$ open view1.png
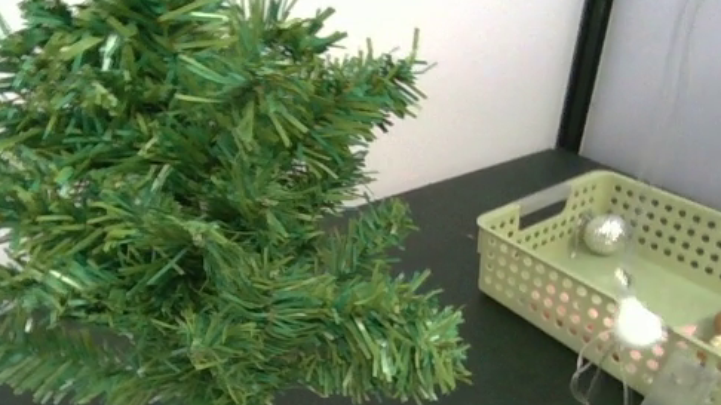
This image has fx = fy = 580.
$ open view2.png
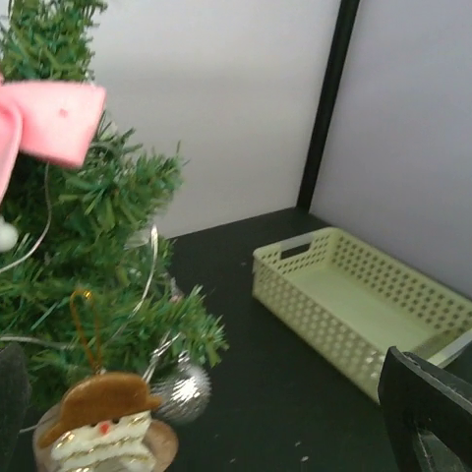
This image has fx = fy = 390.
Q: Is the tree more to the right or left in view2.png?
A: Left.
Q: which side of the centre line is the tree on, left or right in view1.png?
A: Left.
